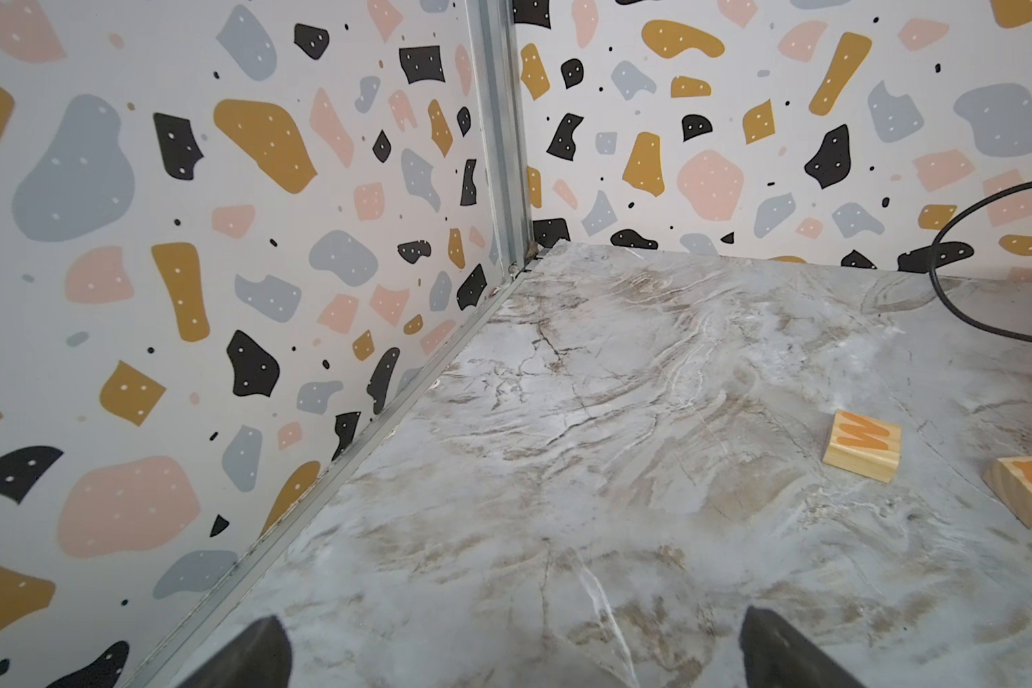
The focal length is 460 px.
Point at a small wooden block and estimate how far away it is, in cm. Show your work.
Location: (862, 452)
Opposite edges: (858, 473), (872, 419)
Span in pixels = sqrt((872 - 858)^2 + (473 - 419)^2) = 56 px
True span ≈ 3.0 cm
Depth = focal length * true span / span in pixels = 460 * 3.0 / 56 = 24.6 cm
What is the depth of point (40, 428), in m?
0.206
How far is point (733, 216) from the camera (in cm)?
43.1
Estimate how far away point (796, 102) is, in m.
0.364
